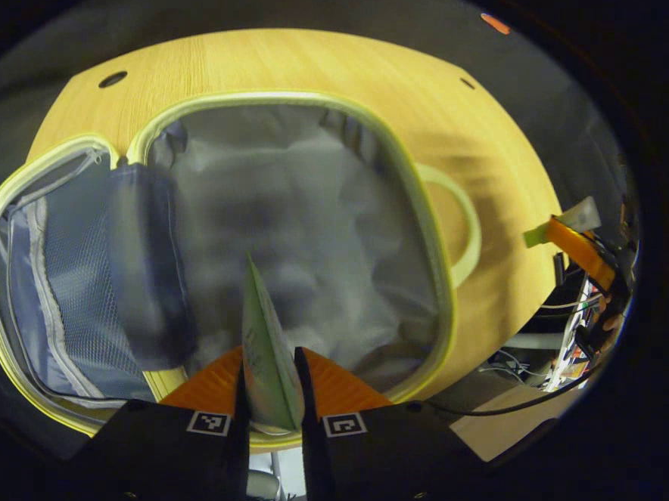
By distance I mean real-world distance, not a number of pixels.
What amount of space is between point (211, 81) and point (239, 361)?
362 mm

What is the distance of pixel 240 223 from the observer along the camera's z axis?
0.633ft

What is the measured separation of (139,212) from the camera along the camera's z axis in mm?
118

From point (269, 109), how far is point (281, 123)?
0.069 feet

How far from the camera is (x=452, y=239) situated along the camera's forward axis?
0.981ft

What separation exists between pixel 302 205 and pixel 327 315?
0.373 feet

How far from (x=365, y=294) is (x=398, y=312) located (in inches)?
1.49

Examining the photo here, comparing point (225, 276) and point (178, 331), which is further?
point (225, 276)

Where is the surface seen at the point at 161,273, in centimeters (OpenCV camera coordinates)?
(-11.1, 1.8, 12.8)

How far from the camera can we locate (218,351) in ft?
0.53

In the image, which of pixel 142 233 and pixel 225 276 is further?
pixel 225 276

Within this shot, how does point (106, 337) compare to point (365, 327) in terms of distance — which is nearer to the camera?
point (106, 337)

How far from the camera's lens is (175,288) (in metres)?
0.14

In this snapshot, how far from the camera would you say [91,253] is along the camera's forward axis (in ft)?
0.39

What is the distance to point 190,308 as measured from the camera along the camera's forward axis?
160 millimetres

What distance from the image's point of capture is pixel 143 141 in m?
0.13

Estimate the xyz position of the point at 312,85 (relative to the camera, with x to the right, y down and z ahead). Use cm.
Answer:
(-1.2, -26.4, 26.7)

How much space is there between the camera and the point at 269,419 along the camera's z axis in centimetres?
7.3

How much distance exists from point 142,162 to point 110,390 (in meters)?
0.23

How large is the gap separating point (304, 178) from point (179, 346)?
19.3 centimetres

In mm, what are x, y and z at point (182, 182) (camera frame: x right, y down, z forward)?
(-134, -72, 180)
